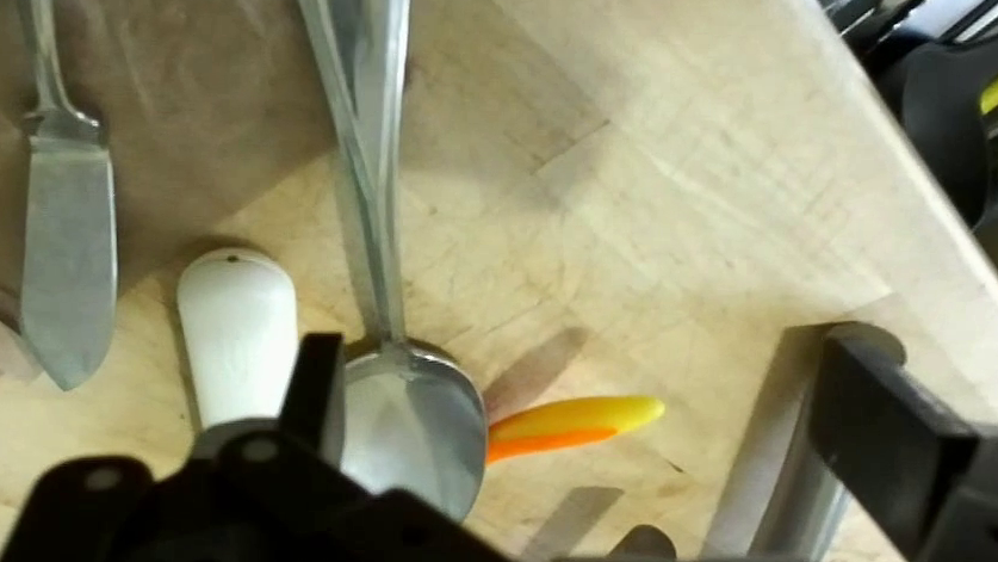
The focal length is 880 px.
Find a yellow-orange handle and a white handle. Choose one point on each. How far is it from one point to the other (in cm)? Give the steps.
Yellow-orange handle: pixel (576, 424), depth: about 24.3 cm
White handle: pixel (235, 333), depth: about 22.3 cm
Offset across the image: about 9.4 cm
Depth offset = 24.3 - 22.3 = 2.0 cm
Distance = sqrt(offset across the image^2 + depth offset^2) = sqrt(9.4^2 + 2.0^2) = 9.6 cm
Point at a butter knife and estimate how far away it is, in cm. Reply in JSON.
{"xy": [68, 249], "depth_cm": 20.8}
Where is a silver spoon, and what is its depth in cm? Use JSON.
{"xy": [413, 430], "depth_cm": 25.7}
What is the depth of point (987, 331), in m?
0.26
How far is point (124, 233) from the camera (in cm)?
21.7
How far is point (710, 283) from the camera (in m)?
0.24
